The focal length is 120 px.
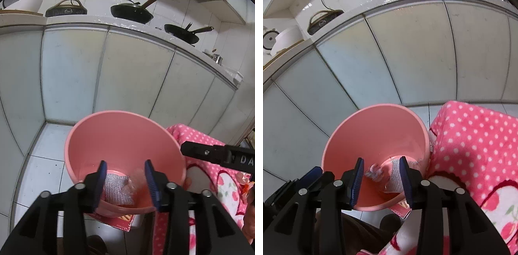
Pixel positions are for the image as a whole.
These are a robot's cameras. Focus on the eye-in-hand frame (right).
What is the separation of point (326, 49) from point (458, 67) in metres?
0.786

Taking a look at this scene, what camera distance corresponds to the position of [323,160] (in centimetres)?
22.6

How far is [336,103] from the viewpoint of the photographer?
752 mm

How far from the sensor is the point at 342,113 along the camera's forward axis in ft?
2.677

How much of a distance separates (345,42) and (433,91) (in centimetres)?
61.7

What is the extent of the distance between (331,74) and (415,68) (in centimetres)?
54.8

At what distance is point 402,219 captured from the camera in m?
0.473

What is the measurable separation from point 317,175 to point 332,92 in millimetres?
688

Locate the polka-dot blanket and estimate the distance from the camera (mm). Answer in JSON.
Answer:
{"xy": [479, 149], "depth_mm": 146}

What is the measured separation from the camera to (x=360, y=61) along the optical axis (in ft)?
2.053

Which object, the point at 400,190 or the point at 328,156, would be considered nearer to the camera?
the point at 328,156

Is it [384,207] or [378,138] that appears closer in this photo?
[384,207]

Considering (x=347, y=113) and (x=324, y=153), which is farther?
(x=347, y=113)

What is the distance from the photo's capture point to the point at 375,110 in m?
0.281

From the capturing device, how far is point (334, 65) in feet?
2.155

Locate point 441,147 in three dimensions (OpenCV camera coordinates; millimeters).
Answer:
(79, 30, 170)

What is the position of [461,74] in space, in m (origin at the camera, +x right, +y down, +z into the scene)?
(0.422, -0.308, 0.567)

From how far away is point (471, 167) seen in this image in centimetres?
13.8
